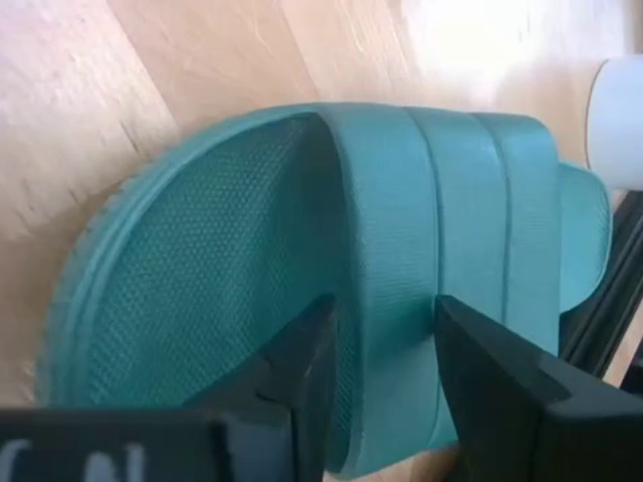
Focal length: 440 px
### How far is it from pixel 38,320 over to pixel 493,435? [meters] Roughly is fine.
~0.10 meters

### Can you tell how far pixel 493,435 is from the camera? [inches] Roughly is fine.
~3 inches

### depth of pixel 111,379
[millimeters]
~95 millimeters

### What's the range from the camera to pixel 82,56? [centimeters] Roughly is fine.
~11 centimeters

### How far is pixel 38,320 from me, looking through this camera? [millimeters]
~107 millimeters

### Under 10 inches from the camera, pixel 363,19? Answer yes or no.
yes

